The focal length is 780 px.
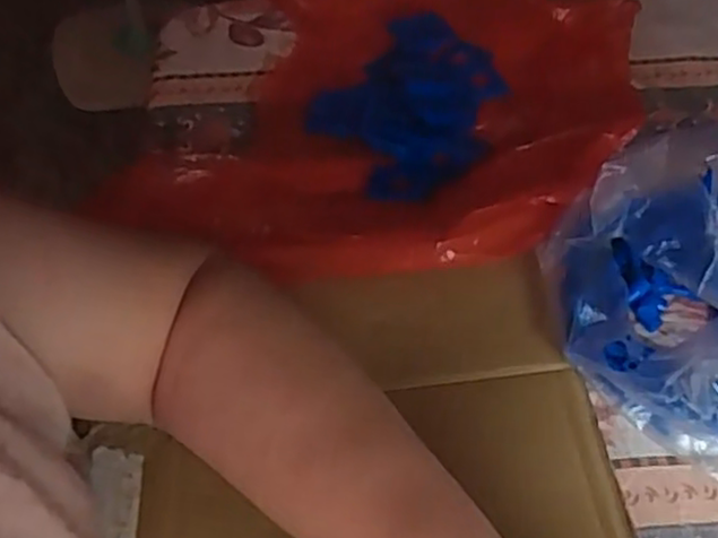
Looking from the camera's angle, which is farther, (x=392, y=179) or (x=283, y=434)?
(x=392, y=179)

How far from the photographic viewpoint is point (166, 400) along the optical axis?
1.122ft

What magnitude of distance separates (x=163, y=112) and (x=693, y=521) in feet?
1.35

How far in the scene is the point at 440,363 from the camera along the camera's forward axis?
0.41 metres

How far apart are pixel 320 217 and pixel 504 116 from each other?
15.9cm

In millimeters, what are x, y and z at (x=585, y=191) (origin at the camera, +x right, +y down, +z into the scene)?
(127, -44, 429)

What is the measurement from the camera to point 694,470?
0.37 meters

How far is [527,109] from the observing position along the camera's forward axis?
1.730 ft

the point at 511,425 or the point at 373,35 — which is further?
the point at 373,35

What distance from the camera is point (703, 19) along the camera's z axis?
0.62 meters

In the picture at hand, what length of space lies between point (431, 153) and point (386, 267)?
0.12m

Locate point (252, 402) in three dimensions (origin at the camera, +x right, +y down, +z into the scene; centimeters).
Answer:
(-4.0, 5.1, 30.2)

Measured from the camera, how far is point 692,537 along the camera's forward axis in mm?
354

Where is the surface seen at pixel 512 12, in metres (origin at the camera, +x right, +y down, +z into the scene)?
(0.119, -0.199, 0.586)

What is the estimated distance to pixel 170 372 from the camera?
1.085ft

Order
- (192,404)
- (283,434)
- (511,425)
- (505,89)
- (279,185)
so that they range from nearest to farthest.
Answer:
(283,434)
(192,404)
(511,425)
(279,185)
(505,89)

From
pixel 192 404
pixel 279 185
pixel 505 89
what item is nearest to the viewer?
pixel 192 404

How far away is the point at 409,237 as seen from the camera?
42.2 cm

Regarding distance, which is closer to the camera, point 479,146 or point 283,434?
point 283,434

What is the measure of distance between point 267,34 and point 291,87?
0.07 m

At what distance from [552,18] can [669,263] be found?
25.2 cm

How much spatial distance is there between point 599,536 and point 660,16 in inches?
17.09

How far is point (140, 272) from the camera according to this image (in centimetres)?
33.8
